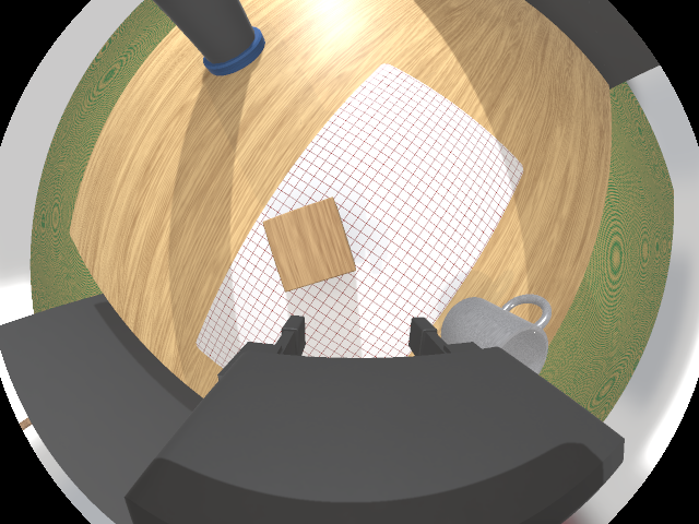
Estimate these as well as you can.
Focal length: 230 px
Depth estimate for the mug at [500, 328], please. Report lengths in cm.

15 cm.

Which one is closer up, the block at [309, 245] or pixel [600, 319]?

The block at [309, 245].

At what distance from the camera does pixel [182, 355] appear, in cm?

24 cm.

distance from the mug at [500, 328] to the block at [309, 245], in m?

0.16 m.

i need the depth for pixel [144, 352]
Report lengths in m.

0.40 m.

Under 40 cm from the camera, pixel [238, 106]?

Yes.

